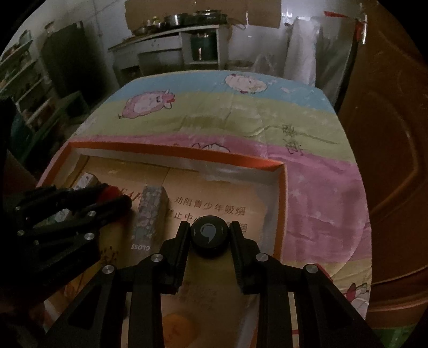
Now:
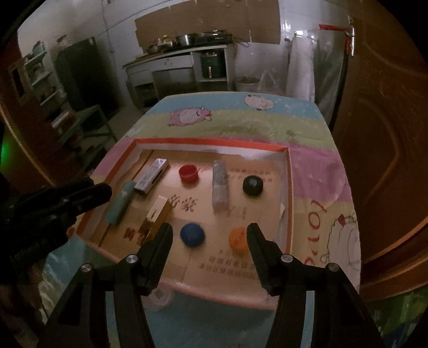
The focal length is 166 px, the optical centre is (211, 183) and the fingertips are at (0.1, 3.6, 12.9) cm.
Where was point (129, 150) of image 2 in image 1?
[63, 157]
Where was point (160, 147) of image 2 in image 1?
[97, 154]
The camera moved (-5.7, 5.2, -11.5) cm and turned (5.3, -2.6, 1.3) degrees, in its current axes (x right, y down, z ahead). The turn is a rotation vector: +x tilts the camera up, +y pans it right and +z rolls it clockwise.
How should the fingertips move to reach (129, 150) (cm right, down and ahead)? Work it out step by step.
In image 1: (63, 157)
Lens distortion: too large to triangulate
Depth ~ 30.5 cm
Right of the camera ~ -16.7 cm
Down from the camera ~ -6.7 cm
From the fingertips = (right, down, depth) - fingertips = (-16.7, -6.7, 30.5) - (0.1, 3.6, 12.9) = (-16.8, -10.3, 17.6) cm
If I closed now, would that point be between the fingertips? no
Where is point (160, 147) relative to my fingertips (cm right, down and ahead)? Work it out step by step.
In image 1: (97, 154)
Lens distortion: too large to triangulate
Depth ~ 31.8 cm
Right of the camera ~ -10.1 cm
Down from the camera ~ -7.1 cm
From the fingertips = (right, down, depth) - fingertips = (-10.1, -7.1, 31.8) - (0.1, 3.6, 12.9) = (-10.2, -10.7, 18.9) cm
If I closed now, would that point be between the fingertips? no
